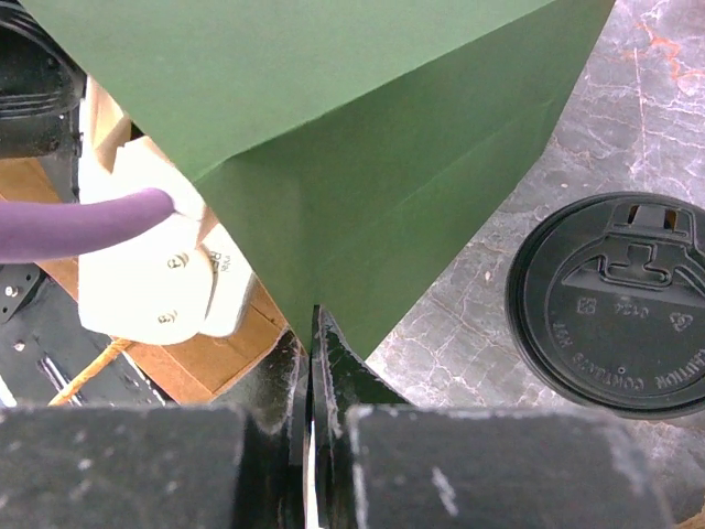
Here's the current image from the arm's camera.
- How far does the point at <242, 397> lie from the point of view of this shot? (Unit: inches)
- 3.2 in.
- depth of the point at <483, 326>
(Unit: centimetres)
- 31.3 cm.
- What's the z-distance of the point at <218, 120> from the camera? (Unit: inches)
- 3.7 in.
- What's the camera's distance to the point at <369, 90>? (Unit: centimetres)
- 11.6 cm.
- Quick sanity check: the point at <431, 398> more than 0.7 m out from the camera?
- Nope.
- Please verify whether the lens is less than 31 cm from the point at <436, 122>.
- Yep.
